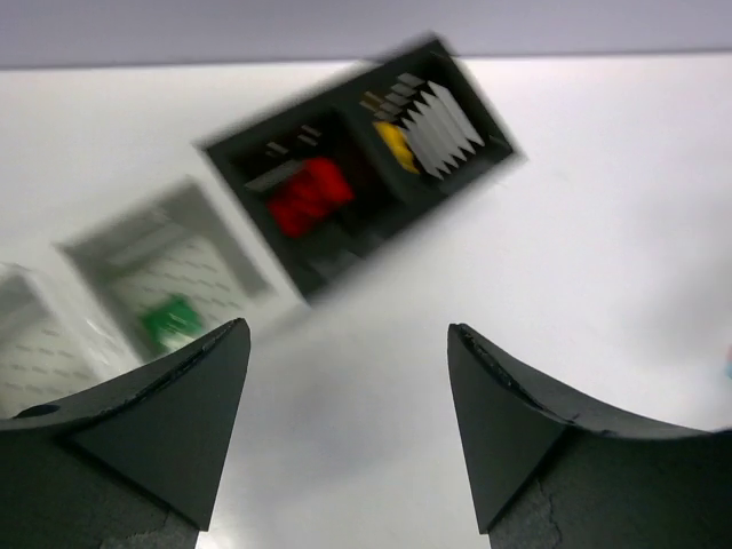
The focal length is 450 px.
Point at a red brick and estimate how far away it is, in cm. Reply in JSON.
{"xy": [307, 195], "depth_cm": 32.1}
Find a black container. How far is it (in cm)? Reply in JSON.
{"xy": [343, 245], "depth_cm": 26.3}
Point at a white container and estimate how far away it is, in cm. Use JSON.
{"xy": [216, 257], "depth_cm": 34.1}
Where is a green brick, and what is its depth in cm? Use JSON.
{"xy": [172, 319], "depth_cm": 31.3}
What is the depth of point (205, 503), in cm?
11.3
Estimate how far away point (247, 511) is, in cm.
33.6
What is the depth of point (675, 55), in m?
0.602
